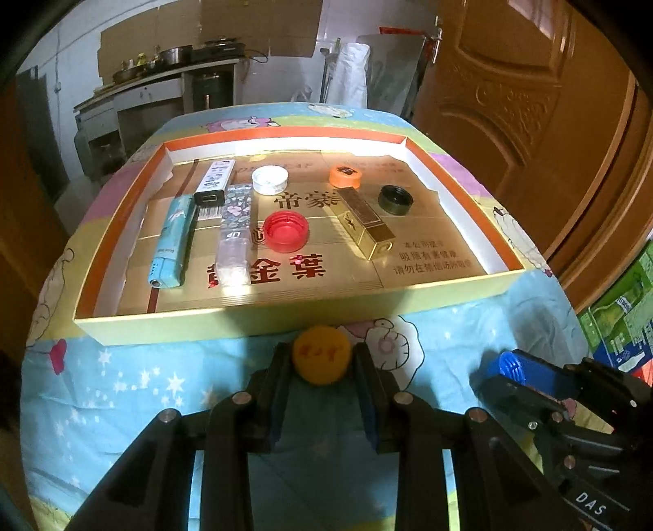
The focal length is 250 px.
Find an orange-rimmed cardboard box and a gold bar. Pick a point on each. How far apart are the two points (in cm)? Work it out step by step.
Orange-rimmed cardboard box: at (336, 303), depth ≈ 11.5 cm
Gold bar: at (372, 237), depth ≈ 15.8 cm
Offset across the image ≈ 4.7 cm
Depth offset = 15.8 - 11.5 = 4.3 cm
Total distance = √(offset across the image² + depth offset²) = √(4.7² + 4.3²) = 6.4 cm
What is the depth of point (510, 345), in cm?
14.2
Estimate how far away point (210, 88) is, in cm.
106.2
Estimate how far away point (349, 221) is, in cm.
17.6
